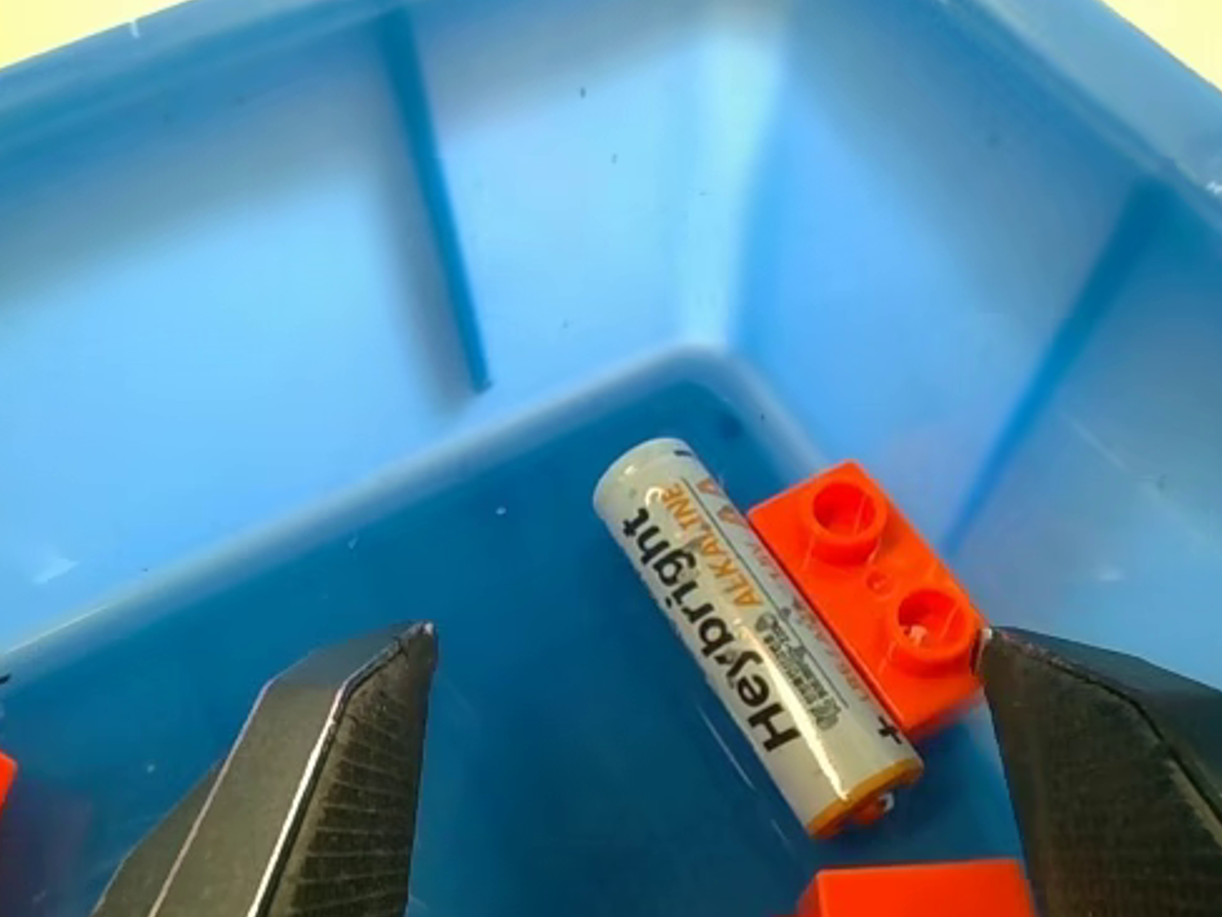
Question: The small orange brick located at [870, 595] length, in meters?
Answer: Around 0.032 meters.

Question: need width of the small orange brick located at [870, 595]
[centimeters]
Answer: Around 1.5 centimeters.

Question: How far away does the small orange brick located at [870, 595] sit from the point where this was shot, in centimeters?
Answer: Around 11.5 centimeters.

